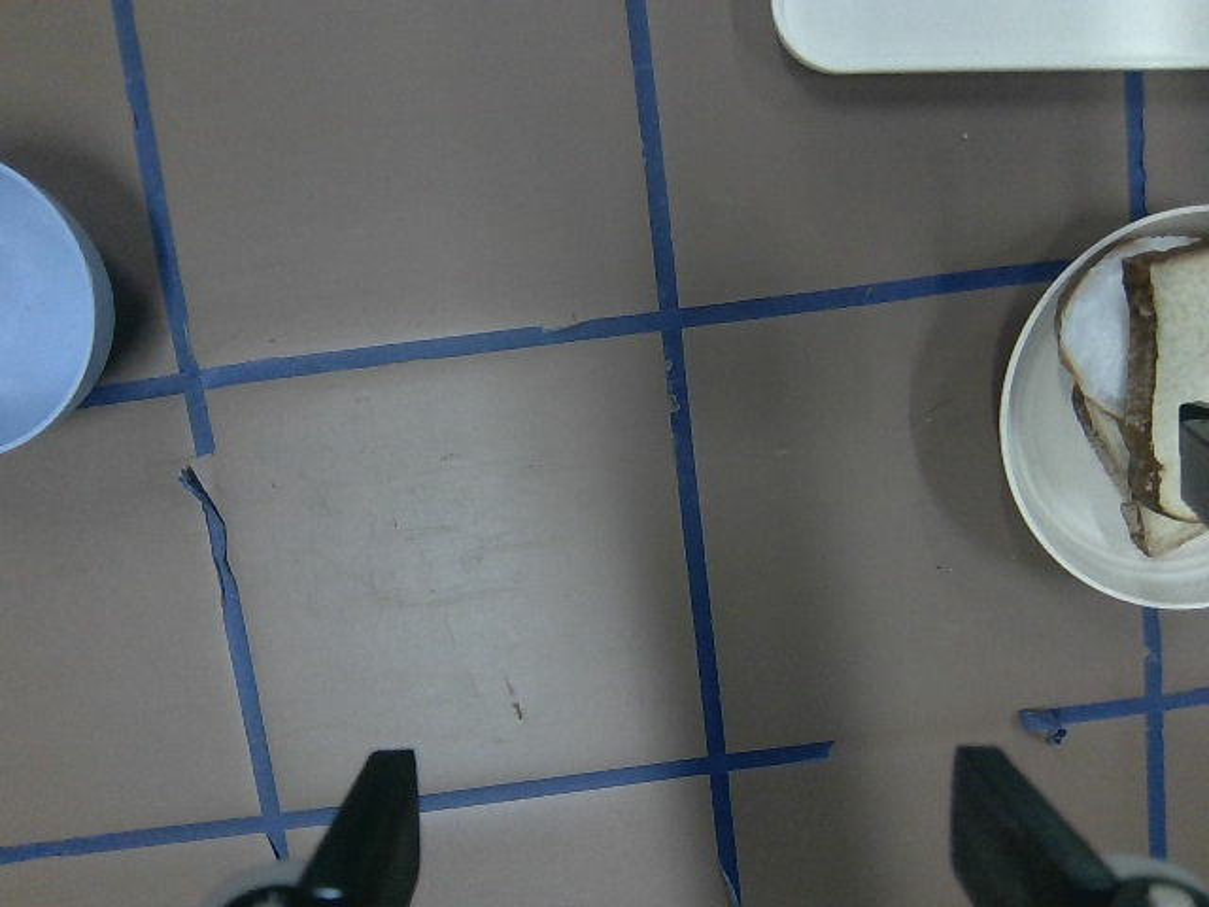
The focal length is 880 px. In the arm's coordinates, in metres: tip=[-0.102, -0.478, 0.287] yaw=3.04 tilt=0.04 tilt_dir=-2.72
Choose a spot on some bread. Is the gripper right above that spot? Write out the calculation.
Bread: pixel (1164, 282)
Where the gripper would land: (618, 515)
Offset right in the image ~ 0.244 m
Offset up in the image ~ 0.110 m
Image right, in the arm's axes = (cos(yaw), sin(yaw)) = (cos(3.04), sin(3.04)) = (-0.995, 0.101)
Image up, in the arm's axes = (-sin(yaw), cos(yaw)) = (-0.101, -0.995)
Move = offset right * image right + offset up * image up = 0.244 * (-0.995, 0.101) + 0.110 * (-0.101, -0.995) = (-0.254, -0.085) m
Target = tip + move = (-0.102, -0.478) + (-0.254, -0.085) = (-0.356, -0.563) m
Length of the move = sqrt((-0.254)**2 + (-0.085)**2) = 0.268 m
Lined up (within 0.02 m)? 0.268 >= 0.02, so no
